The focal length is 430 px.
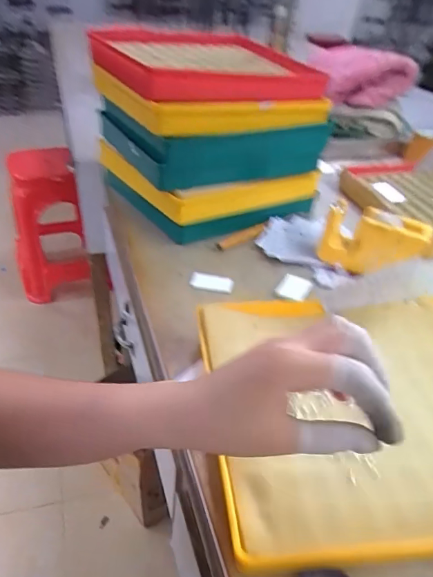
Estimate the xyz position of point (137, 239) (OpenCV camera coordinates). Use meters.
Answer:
(-0.123, -0.062, 0.676)

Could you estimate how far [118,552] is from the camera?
3.067 ft

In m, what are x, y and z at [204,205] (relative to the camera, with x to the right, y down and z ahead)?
(-0.020, -0.100, 0.618)

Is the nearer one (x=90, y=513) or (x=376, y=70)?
(x=90, y=513)

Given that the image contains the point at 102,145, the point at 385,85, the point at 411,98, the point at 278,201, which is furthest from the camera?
the point at 411,98

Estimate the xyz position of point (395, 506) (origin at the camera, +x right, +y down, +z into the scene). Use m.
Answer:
(0.134, 0.165, 0.300)

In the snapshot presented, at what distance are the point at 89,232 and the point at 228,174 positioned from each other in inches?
17.54

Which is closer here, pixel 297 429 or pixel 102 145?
pixel 297 429

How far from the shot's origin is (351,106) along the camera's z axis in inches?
41.20

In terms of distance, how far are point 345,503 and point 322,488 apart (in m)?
0.020

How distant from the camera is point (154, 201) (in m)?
0.643

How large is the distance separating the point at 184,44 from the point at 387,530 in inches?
30.99

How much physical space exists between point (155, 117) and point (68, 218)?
1411 millimetres

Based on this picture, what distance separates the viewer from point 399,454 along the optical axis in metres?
0.337

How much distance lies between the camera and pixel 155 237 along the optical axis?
2.232ft

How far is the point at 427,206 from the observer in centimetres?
82.5

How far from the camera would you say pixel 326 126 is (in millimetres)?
688

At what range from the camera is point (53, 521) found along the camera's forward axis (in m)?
0.959

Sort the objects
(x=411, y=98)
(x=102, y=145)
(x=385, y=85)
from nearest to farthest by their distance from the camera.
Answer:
(x=102, y=145) < (x=385, y=85) < (x=411, y=98)

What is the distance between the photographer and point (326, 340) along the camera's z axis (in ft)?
0.798

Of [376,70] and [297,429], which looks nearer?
[297,429]

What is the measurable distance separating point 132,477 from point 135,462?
0.287ft

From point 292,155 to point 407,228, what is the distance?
0.192m
